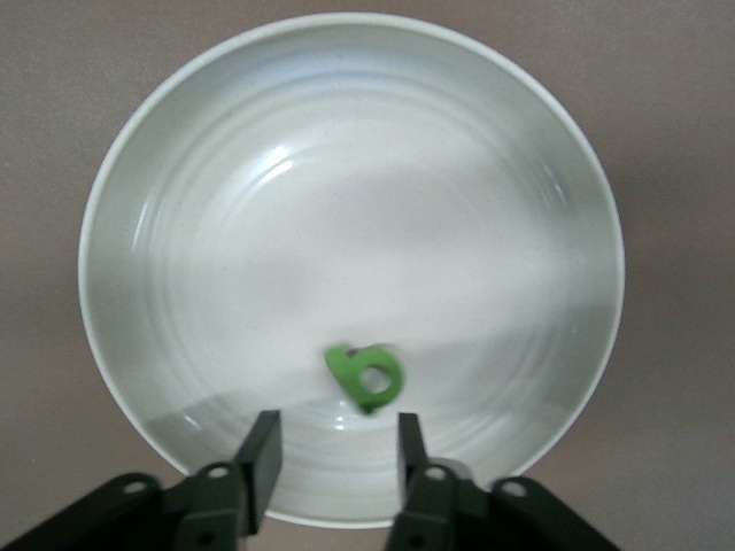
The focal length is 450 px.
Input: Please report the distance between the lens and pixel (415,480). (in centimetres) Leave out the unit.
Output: 11.5
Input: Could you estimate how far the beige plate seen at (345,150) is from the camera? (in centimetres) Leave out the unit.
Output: 16.5
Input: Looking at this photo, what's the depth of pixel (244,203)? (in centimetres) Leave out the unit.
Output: 17.0
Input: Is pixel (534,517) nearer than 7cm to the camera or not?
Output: no
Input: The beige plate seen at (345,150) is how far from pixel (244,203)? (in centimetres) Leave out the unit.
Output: 4.3
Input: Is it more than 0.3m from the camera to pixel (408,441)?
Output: no
